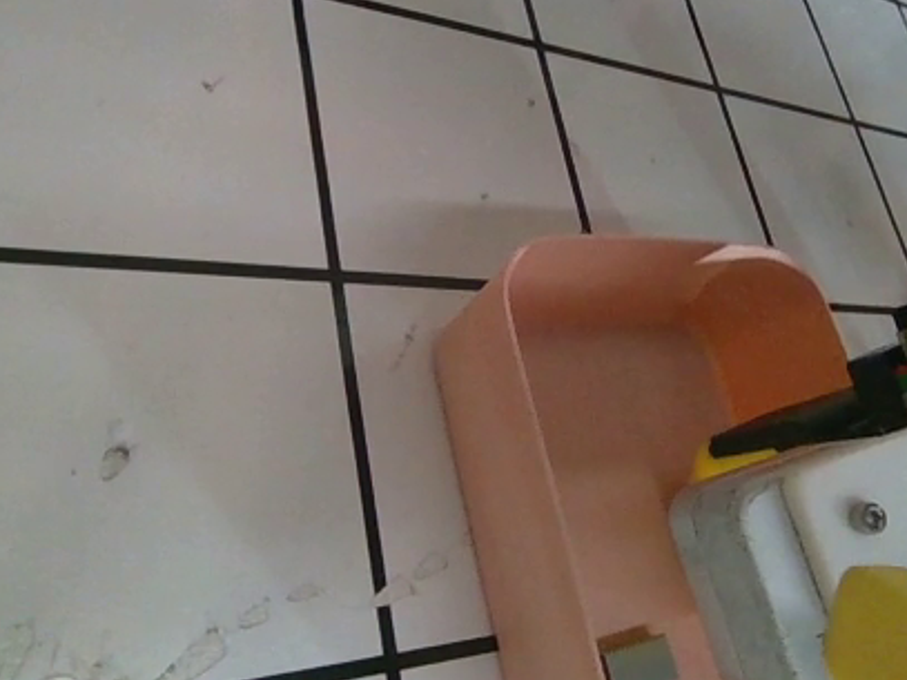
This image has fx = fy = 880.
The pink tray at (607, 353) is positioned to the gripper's right.
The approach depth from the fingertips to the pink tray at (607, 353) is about 7in.
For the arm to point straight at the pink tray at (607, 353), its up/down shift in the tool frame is 3in down.
